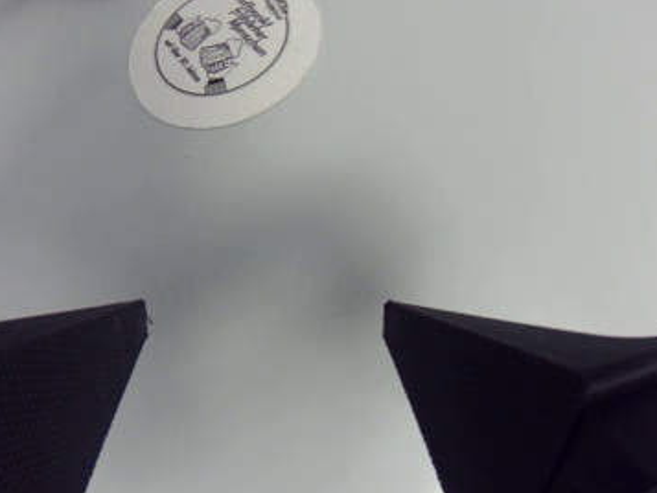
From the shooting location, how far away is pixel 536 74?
17.2 centimetres

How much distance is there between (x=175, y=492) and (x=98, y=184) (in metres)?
0.148

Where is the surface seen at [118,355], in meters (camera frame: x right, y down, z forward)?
(-0.052, 0.029, 0.094)

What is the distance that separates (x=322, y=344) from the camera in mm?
160

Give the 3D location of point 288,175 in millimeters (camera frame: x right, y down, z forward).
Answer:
(-17, -29, 172)

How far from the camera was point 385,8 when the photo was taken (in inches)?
7.17

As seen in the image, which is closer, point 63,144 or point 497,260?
point 497,260

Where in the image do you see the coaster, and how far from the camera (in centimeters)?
(227, 45), 18.4 centimeters

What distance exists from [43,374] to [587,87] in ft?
0.772

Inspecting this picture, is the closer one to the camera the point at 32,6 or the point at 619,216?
the point at 619,216

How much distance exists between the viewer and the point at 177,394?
0.160 metres

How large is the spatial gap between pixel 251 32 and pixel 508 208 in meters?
0.146

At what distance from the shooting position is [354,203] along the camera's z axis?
0.168 meters

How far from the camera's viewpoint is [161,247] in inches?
6.70

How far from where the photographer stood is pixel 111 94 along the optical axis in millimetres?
185

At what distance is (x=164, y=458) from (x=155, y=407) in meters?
0.024

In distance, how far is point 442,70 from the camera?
0.574 feet
